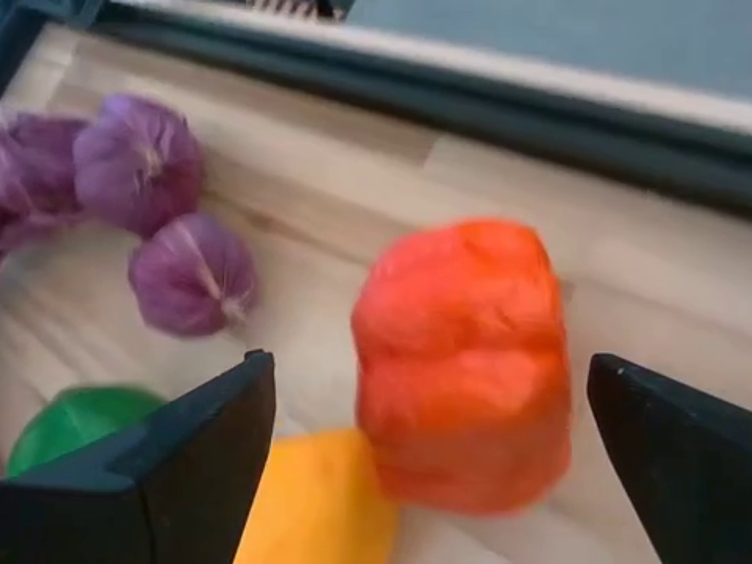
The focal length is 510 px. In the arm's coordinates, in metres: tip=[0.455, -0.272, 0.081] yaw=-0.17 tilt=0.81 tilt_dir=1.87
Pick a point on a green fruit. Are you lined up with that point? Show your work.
Green fruit: at (88, 412)
Spot straight below the gripper: (458, 380)
Gap right in the picture ≈ -0.139 m
Gap up in the picture ≈ -0.001 m
Picture right, in the arm's axes = (cos(yaw), sin(yaw)) = (cos(-0.17), sin(-0.17)) = (0.986, -0.169)
Picture up, in the arm's axes = (-sin(yaw), cos(yaw)) = (0.169, 0.986)
Move = gap right · picture right + gap up · picture up = -0.139 · (0.986, -0.169) + (-0.001) · (0.169, 0.986) = (-0.137, 0.023) m
New position = tip + move = (0.455, -0.272) + (-0.137, 0.023) = (0.318, -0.249) m
Length of the move = √((-0.137)² + 0.023²) = 0.139 m
Lined up (within 0.02 m)? 0.139 ≥ 0.02, so no
